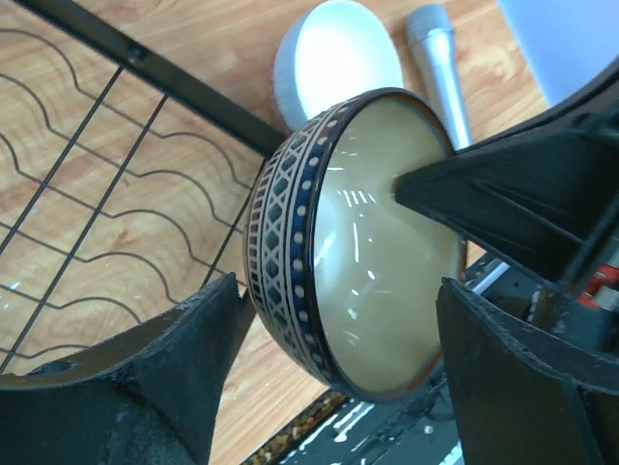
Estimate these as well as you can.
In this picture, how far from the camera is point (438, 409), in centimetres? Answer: It's 43.0cm away.
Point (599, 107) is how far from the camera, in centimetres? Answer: Its depth is about 13.7cm.
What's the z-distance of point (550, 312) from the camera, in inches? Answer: Around 13.8in.
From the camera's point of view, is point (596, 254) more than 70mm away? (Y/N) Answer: Y.
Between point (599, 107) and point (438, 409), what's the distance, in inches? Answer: About 14.5in apart.
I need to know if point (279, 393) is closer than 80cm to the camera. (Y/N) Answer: Y.
